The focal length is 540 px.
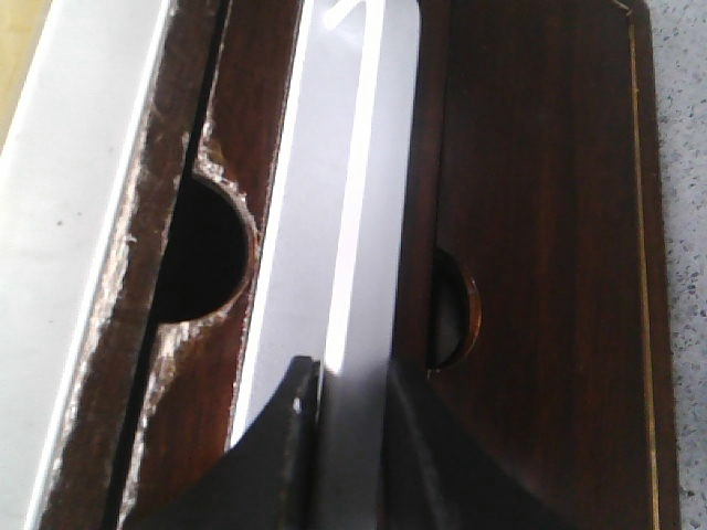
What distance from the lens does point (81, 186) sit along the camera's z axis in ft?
0.445

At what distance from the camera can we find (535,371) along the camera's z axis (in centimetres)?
18.4

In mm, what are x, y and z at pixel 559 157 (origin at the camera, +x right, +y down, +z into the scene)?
(80, -33, 213)

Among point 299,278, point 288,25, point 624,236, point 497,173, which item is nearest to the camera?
point 299,278

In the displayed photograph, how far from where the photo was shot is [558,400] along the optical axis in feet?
0.607

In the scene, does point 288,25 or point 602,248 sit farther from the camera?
point 602,248

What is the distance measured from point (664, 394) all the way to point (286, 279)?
158mm

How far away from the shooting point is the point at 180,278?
13.6cm

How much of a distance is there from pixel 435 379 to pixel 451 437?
3.20 inches

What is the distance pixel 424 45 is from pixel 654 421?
15.9 centimetres

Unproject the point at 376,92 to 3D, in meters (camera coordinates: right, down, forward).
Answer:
(0.005, -0.033, 0.120)

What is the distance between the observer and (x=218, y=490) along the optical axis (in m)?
0.068

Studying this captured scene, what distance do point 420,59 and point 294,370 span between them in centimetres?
12.7

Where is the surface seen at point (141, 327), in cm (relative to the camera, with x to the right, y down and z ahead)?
(-5.0, 2.0, 12.9)

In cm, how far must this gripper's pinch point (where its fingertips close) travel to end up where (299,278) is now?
3.5

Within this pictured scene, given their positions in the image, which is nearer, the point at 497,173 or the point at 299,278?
the point at 299,278

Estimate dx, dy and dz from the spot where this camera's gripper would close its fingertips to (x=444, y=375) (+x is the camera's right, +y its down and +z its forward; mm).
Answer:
(28, 8, 53)

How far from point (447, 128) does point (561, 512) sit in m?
0.132

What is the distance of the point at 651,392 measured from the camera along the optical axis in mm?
204

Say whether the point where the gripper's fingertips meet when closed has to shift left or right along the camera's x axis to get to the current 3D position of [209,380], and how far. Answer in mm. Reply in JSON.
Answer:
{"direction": "left", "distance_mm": 35}

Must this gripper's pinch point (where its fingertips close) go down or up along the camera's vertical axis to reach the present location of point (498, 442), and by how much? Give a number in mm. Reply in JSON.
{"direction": "down", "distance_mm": 29}

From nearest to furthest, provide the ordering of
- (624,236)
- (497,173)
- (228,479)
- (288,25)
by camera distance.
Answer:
1. (228,479)
2. (288,25)
3. (497,173)
4. (624,236)

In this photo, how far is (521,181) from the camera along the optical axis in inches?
7.93

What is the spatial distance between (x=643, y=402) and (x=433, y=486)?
16.4 cm

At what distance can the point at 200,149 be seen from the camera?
0.477 feet

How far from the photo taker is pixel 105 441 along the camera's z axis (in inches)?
4.80

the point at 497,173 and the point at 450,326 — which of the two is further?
the point at 497,173
